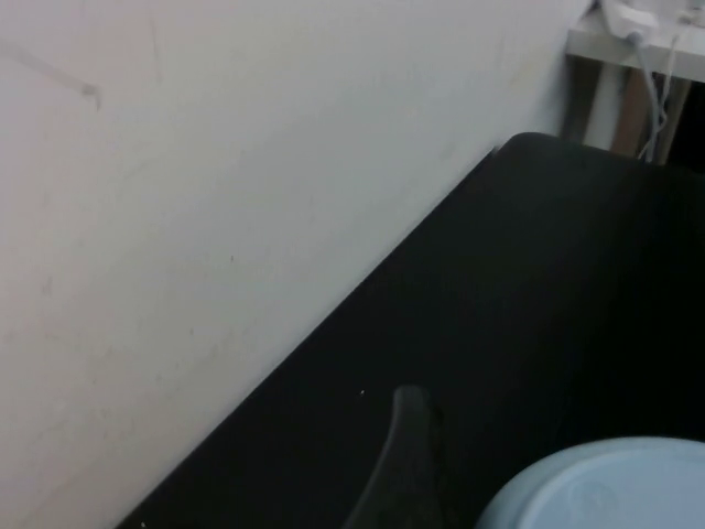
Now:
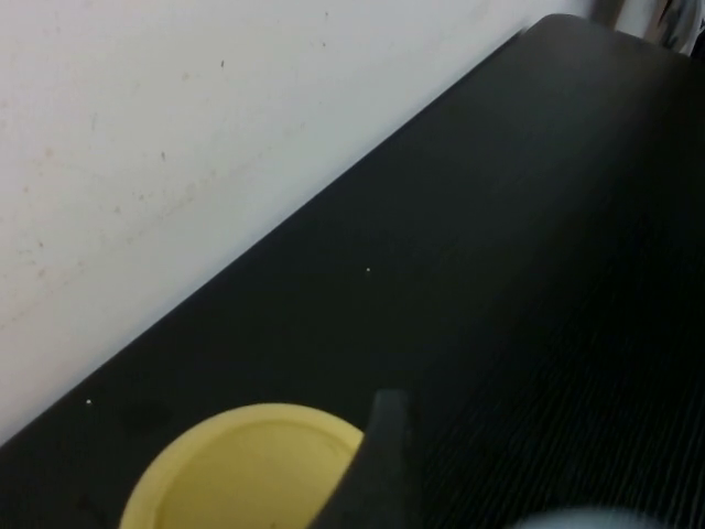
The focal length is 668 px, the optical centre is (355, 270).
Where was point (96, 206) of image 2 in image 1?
[144, 379]
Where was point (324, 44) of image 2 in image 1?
[313, 218]
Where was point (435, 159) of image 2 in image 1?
[418, 281]
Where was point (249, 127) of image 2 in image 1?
[257, 292]
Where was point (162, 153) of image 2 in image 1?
[191, 330]
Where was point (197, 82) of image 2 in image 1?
[215, 274]
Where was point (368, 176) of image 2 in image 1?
[361, 304]
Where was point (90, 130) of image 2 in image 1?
[139, 328]
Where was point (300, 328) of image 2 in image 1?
[307, 449]
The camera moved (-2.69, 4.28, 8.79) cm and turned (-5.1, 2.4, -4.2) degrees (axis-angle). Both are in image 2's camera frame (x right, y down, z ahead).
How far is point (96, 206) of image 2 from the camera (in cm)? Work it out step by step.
Same point in image 1: (144, 379)
Lens distortion: small
Corrected for the turn = (144, 379) rotated by (5.1, -2.4, 4.2) degrees = (110, 303)
Parallax in y = 303 − 206 = 97 px
Pixels from centre = 303 − 270 = 33 px
Depth = (focal length × move down − pixels from centre × move ahead) / parallax = (668 × 4.28 − 33 × 8.79) / 97 = (2859.04 − 290.07) / 97 = 2568.97 / 97 = 26.5 cm
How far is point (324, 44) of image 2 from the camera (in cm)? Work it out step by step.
Same point in image 1: (313, 218)
Lens distortion: small
Corrected for the turn = (313, 218) rotated by (5.1, -2.4, 4.2) degrees = (290, 153)
Parallax in y = 153 − 44 = 109 px
Pixels from centre = 153 − 270 = -117 px
Depth = (focal length × move down − pixels from centre × move ahead) / parallax = (668 × 4.28 − (-117) × 8.79) / 109 = (2859.04 − (-1028.43)) / 109 = 3887.47 / 109 = 35.7 cm
